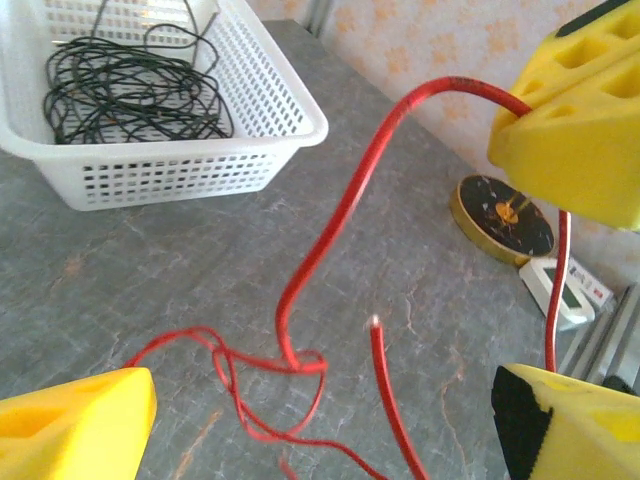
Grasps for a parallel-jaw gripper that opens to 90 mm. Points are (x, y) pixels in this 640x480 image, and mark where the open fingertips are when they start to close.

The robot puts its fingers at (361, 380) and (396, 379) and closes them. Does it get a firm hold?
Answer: Yes

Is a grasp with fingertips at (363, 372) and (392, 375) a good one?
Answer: Yes

